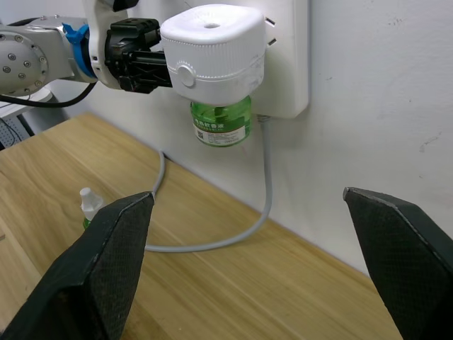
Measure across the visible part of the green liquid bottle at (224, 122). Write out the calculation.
Real size ≈ 4.3 cm
Opposite edges: (194, 126), (250, 120)
Size in the image = √((250 − 194)² + (126 − 120)²) = 56 px
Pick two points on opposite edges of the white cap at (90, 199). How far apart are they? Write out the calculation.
Real size ≈ 2.6 cm
Opposite edges: (82, 210), (95, 194)
Size in the image = √((95 − 82)² + (210 − 194)²) = 21 px
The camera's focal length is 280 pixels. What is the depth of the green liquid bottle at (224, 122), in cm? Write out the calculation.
Distance = focal length × real size ÷ size in the image = 280 × 4.3 ÷ 56 = 21.5 cm
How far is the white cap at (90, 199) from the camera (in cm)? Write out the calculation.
Distance = focal length × real size ÷ size in the image = 280 × 2.6 ÷ 21 = 34.7 cm
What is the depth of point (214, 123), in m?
0.198
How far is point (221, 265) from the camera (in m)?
0.349
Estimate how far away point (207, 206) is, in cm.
42.1
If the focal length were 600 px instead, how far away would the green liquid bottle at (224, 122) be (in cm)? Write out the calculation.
Distance = focal length × real size ÷ size in the image = 600 × 4.3 ÷ 56 = 46.1 cm
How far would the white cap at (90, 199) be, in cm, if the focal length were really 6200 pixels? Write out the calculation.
Distance = focal length × real size ÷ size in the image = 6200 × 2.6 ÷ 21 = 767.6 cm
